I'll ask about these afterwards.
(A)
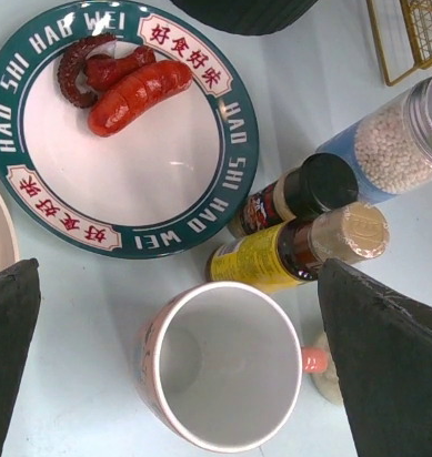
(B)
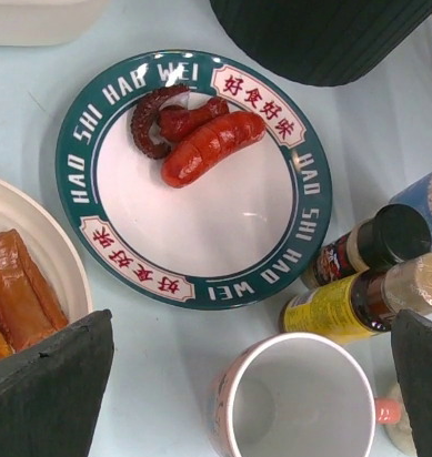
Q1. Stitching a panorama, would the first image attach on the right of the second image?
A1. Yes

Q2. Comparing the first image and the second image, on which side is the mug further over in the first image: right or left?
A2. Left

